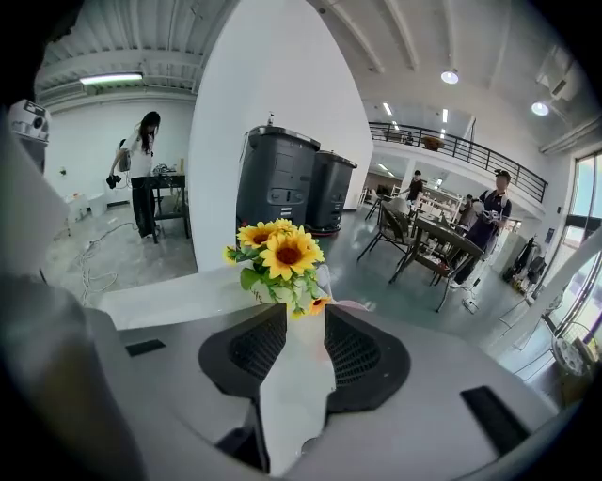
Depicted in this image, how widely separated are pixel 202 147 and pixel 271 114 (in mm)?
862

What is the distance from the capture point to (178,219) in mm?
2093

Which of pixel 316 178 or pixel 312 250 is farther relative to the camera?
pixel 316 178

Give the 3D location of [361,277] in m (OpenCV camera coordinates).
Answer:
(0.558, 0.391, 1.257)

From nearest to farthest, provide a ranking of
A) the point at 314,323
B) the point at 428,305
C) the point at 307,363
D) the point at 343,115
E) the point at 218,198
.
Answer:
the point at 307,363
the point at 314,323
the point at 218,198
the point at 428,305
the point at 343,115

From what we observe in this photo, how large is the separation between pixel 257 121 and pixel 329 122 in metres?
1.331

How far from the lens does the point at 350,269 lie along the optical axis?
4.454 ft

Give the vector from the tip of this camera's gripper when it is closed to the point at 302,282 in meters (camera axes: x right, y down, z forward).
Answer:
(0.007, 0.016, 0.101)

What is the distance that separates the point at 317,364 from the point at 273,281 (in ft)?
0.567

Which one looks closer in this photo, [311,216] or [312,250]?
[312,250]

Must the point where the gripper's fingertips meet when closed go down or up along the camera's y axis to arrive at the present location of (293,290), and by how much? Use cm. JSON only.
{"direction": "down", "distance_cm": 3.3}

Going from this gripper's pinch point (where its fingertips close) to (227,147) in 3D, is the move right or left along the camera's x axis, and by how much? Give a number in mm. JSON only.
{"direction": "left", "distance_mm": 353}

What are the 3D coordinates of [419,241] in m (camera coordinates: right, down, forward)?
(1.004, 0.049, 1.026)

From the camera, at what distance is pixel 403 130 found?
12.822ft

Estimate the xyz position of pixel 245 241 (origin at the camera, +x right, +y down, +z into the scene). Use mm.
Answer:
(-99, 10, 236)

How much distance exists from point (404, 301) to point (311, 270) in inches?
52.26

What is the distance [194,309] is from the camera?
0.226 metres

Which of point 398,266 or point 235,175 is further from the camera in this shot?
point 398,266

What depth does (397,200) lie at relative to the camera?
247.3cm

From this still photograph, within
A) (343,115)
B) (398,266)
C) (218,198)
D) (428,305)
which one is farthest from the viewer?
(343,115)

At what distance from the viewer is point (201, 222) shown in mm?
644

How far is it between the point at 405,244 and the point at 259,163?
1.440m

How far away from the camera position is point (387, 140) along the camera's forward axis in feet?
14.065

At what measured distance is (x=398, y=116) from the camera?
160.22 inches

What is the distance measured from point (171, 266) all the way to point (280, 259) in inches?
66.32

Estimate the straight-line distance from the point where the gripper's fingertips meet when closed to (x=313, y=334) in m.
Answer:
0.194

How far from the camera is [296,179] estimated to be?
113.2 cm
